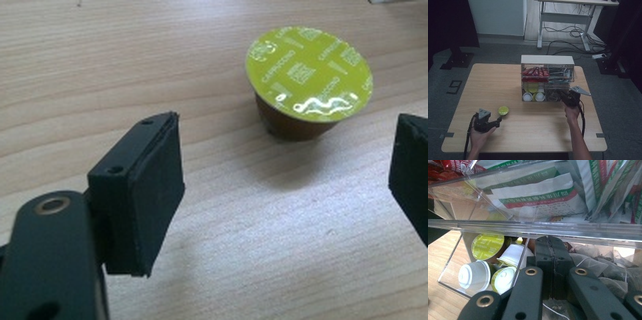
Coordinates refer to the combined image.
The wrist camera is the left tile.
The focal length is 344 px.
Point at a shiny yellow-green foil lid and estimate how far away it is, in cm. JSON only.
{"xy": [308, 84], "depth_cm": 13.6}
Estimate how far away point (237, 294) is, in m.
0.125
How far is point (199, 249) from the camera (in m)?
0.132
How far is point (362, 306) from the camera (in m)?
0.128
